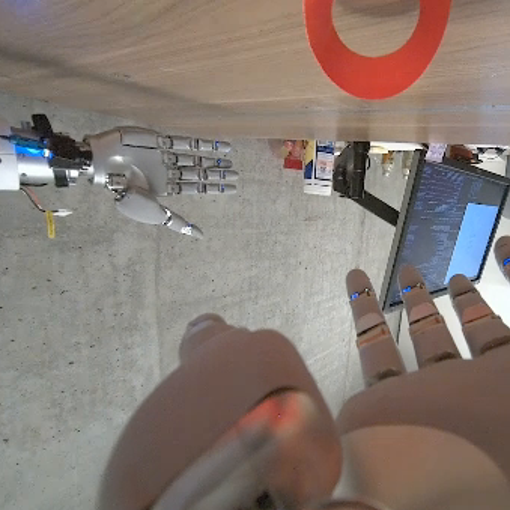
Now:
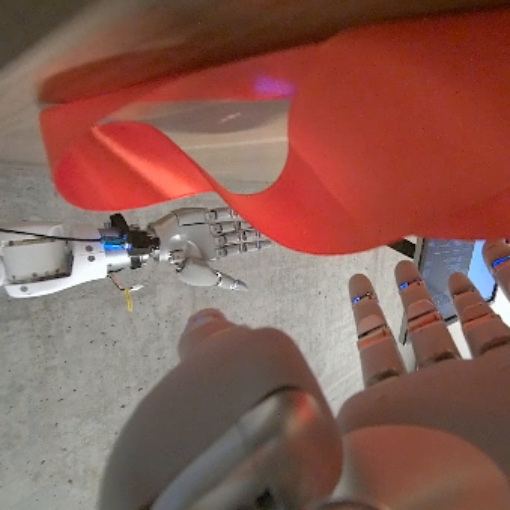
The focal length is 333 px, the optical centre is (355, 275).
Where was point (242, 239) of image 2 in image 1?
[203, 179]
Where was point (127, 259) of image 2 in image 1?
[48, 172]
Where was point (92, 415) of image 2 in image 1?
[34, 370]
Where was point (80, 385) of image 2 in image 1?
[19, 335]
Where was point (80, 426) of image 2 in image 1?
[19, 380]
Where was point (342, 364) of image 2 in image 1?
[320, 340]
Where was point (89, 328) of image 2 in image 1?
[31, 272]
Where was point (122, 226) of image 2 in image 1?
[45, 130]
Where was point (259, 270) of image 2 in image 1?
[234, 230]
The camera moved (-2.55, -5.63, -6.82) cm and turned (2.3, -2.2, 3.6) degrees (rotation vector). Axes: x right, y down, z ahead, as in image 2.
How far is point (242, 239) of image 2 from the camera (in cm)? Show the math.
Same point in image 1: (203, 179)
Lens distortion: small, but non-square pixels can throw off triangulation
Depth by eye ≈ 66.9 cm
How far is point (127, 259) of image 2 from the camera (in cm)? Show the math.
Same point in image 1: (48, 172)
Lens distortion: small, but non-square pixels can throw off triangulation
Depth by eye ≈ 49.8 cm
